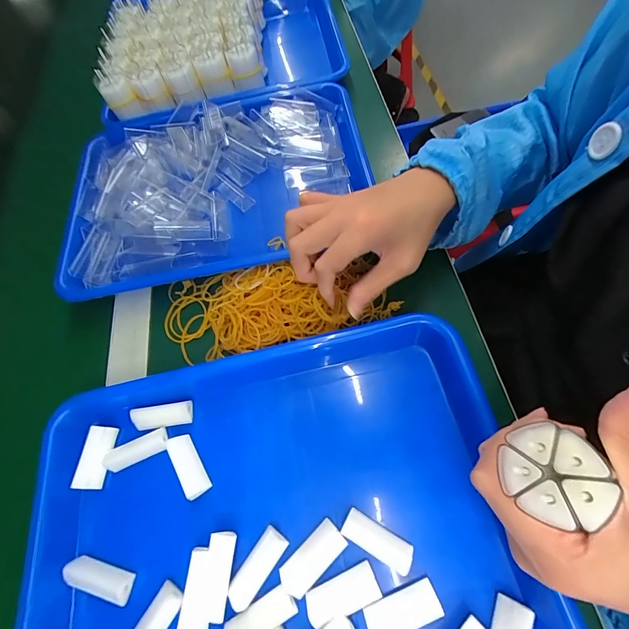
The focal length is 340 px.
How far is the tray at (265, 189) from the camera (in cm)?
38.1
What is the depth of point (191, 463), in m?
0.257
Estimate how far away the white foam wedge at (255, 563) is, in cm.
22.8
